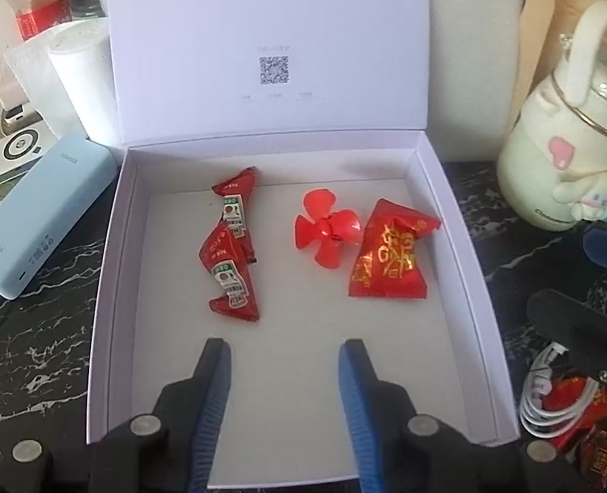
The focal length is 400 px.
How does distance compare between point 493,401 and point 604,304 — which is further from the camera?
point 604,304

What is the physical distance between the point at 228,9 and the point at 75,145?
7.25 inches

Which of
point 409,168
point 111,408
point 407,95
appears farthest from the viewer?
point 409,168

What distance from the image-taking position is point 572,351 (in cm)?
10.6

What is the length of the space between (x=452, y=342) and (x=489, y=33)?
240 mm

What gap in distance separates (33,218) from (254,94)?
199 mm

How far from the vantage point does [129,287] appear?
25.1 centimetres

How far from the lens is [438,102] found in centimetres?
29.5

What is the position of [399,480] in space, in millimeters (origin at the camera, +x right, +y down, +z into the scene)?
(19, 46, 68)

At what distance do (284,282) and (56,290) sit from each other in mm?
177

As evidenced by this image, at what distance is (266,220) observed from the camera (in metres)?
0.304

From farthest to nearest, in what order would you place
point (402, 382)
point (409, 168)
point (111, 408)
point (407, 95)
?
point (409, 168)
point (407, 95)
point (402, 382)
point (111, 408)

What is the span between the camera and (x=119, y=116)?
254 mm

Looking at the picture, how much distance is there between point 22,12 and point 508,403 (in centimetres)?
49.5

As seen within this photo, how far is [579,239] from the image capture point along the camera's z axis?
0.313m

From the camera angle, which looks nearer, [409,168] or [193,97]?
[193,97]

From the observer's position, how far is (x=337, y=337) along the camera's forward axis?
0.258 metres

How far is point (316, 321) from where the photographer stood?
0.263 metres

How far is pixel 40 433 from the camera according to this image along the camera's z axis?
0.690ft

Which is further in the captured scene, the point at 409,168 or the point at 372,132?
the point at 409,168

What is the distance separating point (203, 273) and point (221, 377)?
178 millimetres

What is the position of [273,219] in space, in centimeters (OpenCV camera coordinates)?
(-2.3, -2.0, 30.4)

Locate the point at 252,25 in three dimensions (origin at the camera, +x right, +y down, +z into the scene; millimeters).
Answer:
(-32, -146, 237)
